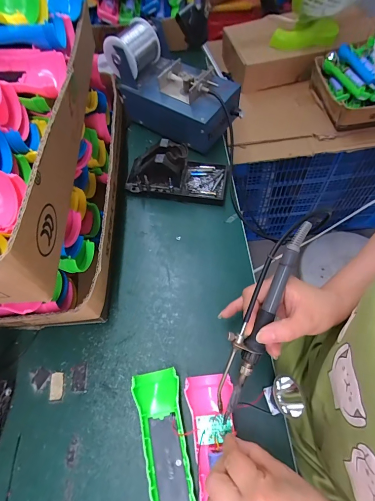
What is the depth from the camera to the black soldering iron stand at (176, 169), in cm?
44.7
